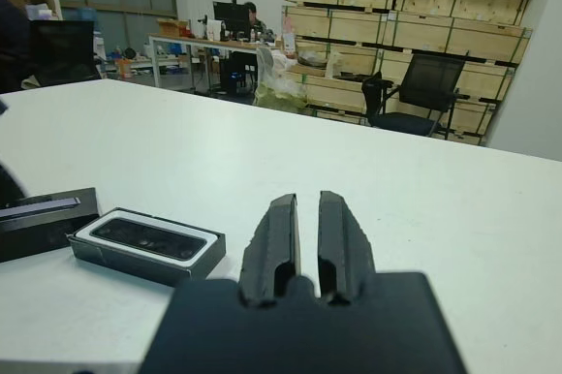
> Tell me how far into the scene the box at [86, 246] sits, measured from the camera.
211 mm
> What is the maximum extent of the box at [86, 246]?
108 mm
